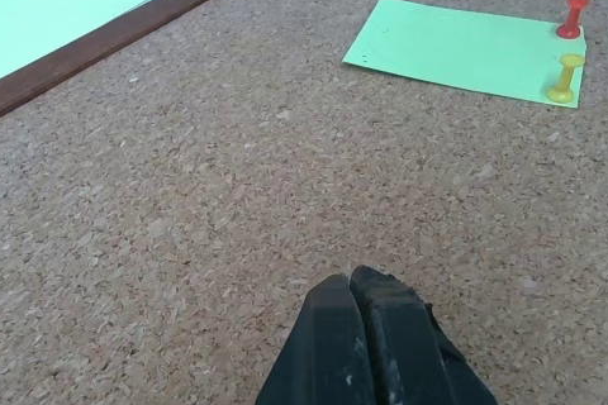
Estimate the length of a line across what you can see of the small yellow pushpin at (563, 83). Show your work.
True size ≈ 1.4 cm
Edge pixels: (558, 101), (573, 54)
Apparent size = √((573 - 558)² + (101 - 54)²) = 49 px
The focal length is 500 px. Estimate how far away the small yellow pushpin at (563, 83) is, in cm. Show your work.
Distance from the camera = focal length × true size / apparent size = 500 × 1.4 / 49 = 14.3 cm
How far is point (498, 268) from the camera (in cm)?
11.1
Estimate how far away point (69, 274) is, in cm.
11.7
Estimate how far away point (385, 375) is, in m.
0.066
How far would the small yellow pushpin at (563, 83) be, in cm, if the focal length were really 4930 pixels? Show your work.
Distance from the camera = focal length × true size / apparent size = 4930 × 1.4 / 49 = 140.9 cm
